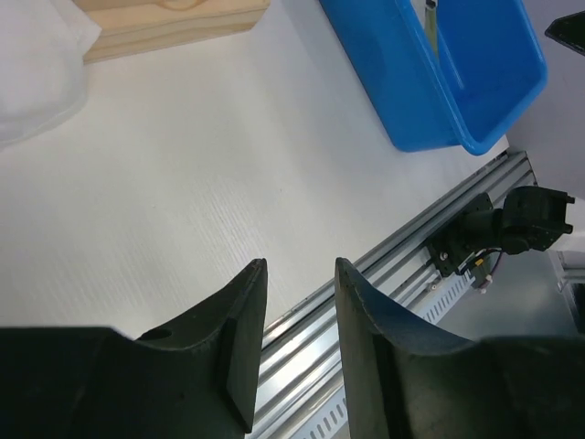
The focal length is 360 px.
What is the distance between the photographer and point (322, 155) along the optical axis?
0.46m

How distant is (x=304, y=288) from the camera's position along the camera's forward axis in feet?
1.39

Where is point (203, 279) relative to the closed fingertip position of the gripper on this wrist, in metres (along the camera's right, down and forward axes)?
(-0.095, 0.041, 0.210)

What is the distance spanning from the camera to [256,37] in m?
0.43

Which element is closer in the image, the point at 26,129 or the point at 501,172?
the point at 26,129

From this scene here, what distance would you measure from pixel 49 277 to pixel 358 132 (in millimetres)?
398

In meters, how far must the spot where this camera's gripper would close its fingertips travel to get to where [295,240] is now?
0.28

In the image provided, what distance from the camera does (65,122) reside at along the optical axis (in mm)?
308

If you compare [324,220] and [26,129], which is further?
[324,220]

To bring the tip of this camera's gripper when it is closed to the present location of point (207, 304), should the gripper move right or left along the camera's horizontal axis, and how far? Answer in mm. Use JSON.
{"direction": "left", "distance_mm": 24}

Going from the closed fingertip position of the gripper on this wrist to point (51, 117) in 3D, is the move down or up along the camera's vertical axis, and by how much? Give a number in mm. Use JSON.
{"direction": "up", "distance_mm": 103}

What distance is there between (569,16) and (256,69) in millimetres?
301

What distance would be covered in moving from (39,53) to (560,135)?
2.810 feet

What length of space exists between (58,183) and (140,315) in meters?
0.14

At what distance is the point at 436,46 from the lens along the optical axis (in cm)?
60.3

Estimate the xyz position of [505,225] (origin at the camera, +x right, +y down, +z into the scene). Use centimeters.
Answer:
(29.3, 0.8, 49.7)

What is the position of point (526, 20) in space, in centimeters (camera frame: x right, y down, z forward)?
(36.6, -31.9, 56.5)

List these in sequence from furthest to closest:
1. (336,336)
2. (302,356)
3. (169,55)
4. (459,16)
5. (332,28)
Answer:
(459,16)
(332,28)
(336,336)
(302,356)
(169,55)

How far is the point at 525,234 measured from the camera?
1.595ft

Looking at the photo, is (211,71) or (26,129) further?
(211,71)

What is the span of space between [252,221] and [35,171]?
20.2cm

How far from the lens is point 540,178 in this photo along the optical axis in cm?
77.8

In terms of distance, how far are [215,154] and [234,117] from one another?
0.05 metres

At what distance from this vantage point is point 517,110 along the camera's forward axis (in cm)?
51.7

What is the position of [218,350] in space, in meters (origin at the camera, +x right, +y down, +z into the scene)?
(-0.014, 0.024, 0.065)

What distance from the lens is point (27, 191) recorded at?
288 mm

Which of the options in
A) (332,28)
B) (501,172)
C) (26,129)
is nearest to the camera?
(26,129)
